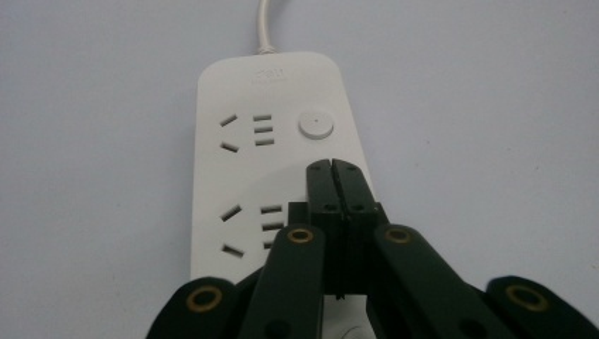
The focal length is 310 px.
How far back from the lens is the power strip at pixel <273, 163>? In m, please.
~0.120 m

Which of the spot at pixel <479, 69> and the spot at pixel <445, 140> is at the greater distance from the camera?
the spot at pixel <479, 69>

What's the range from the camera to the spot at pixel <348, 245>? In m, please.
~0.077 m

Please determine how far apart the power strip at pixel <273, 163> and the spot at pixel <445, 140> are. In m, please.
~0.099 m

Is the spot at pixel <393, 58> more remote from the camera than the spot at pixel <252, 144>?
yes

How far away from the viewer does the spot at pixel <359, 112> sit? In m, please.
~0.172 m

